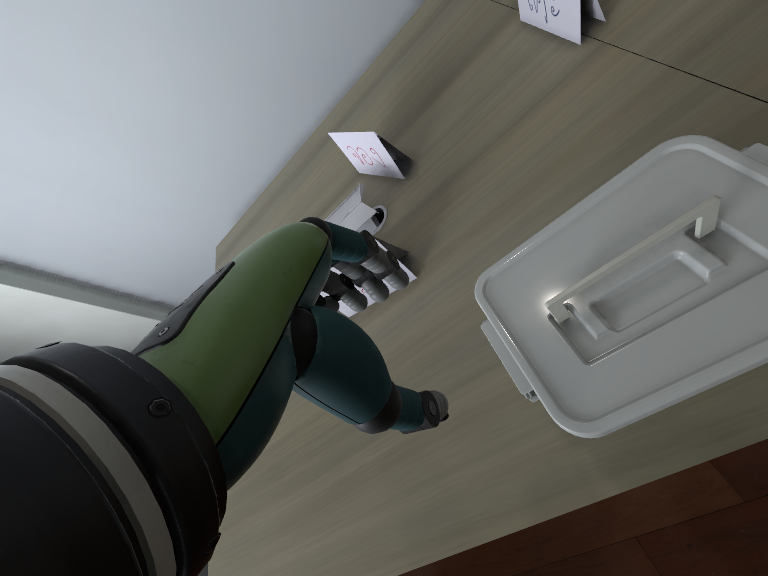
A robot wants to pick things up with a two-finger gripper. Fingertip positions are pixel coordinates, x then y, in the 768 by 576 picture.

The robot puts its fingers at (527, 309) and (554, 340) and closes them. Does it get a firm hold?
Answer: No

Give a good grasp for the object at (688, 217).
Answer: [[615, 249], [651, 284]]

